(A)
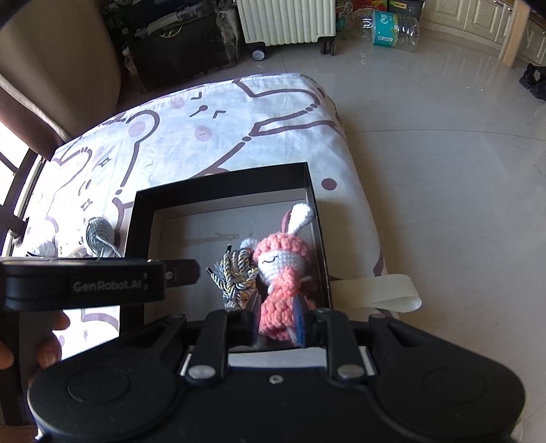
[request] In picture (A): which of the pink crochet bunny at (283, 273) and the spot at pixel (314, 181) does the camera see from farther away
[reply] The spot at pixel (314, 181).
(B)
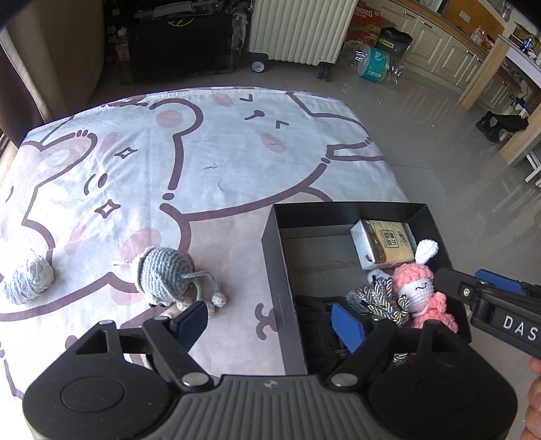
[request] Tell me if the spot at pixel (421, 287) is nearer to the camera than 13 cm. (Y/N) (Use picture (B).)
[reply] N.
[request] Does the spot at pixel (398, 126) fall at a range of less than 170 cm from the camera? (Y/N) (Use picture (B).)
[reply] Y.
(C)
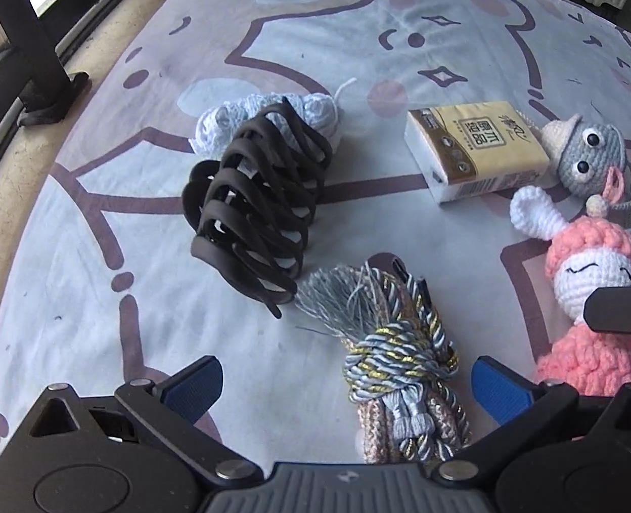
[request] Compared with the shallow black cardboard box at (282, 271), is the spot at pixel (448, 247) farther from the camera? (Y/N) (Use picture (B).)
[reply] Y.
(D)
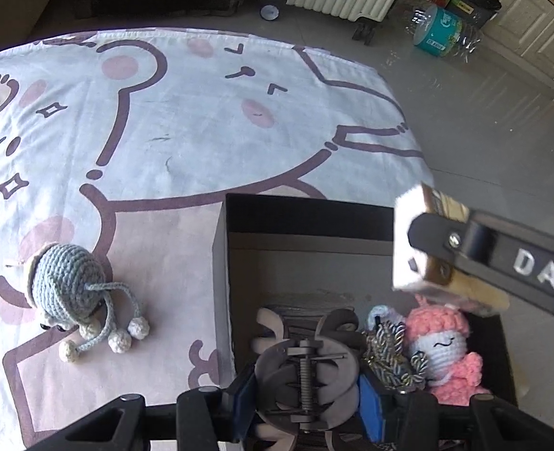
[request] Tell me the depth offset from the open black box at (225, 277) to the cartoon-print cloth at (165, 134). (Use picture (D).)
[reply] ~13.3 cm.
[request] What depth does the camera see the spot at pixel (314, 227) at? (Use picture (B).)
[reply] ~27.1 cm.
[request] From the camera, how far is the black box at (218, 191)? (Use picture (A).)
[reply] ~28.0 cm.
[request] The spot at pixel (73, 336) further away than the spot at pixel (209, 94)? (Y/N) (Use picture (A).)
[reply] N.
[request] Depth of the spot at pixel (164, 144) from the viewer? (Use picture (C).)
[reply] ~23.4 cm.
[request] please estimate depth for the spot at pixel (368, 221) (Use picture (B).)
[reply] ~27.0 cm.
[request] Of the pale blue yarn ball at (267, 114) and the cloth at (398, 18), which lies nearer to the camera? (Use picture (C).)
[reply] The pale blue yarn ball.
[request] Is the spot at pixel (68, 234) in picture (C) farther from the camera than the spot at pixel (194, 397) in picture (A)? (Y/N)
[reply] Y.
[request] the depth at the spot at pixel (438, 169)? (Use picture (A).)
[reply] ~51.4 cm.
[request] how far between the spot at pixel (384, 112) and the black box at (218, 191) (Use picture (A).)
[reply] ~57.8 cm.
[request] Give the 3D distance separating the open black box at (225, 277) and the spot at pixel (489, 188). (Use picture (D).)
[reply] ~75.1 cm.
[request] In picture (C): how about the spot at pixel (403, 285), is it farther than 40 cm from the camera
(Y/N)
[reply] N.
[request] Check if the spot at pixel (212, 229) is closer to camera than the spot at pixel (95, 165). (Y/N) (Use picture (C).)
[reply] Y.
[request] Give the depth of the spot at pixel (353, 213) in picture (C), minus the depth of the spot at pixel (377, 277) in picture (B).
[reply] -5.4 cm.
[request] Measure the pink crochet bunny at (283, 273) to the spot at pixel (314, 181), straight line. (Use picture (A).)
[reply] ~15.7 cm.
